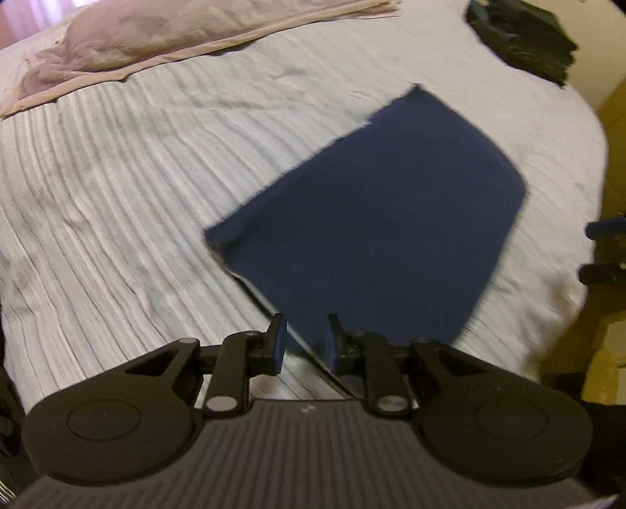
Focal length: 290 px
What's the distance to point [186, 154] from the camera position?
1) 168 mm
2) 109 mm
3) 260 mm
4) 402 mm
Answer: 3)
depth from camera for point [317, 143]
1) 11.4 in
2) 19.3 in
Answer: 1)
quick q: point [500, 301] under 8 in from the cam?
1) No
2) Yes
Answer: 1)
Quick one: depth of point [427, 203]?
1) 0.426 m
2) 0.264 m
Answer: 2)
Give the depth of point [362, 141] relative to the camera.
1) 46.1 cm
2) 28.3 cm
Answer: 2)
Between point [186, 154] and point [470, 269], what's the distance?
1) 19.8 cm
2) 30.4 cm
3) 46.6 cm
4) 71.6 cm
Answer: 2)
